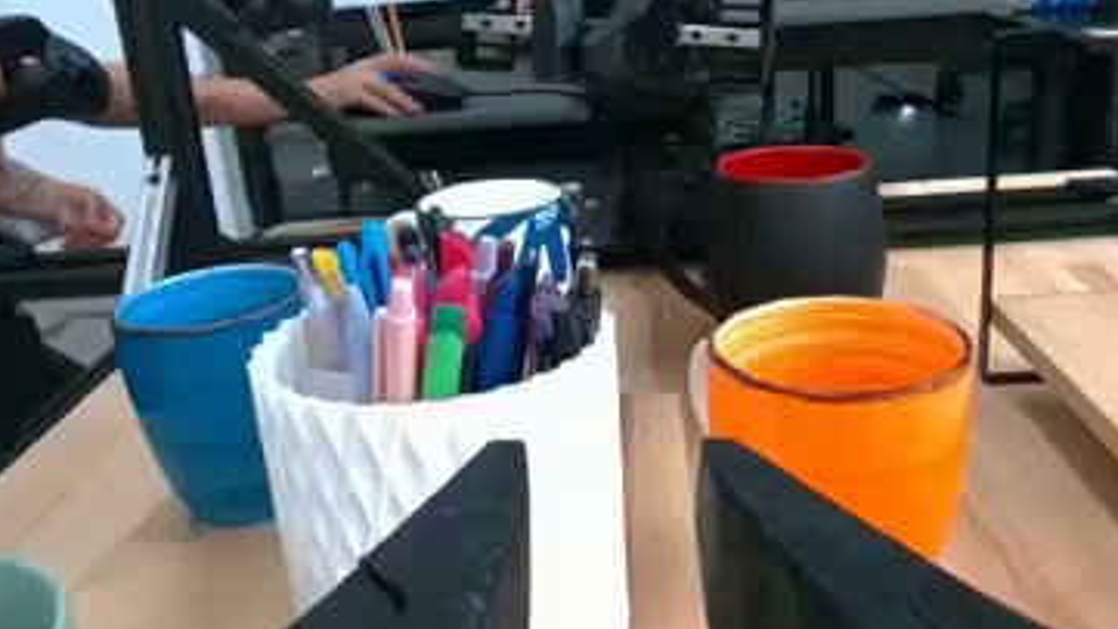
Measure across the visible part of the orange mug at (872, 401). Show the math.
Real span: about 9.3 cm
Edge pixels: (728, 319), (967, 456)
Span in the image = sqrt((967 - 728)^2 + (456 - 319)^2) = 275 px
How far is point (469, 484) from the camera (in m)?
0.09
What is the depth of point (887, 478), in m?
0.31
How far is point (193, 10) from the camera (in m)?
0.68
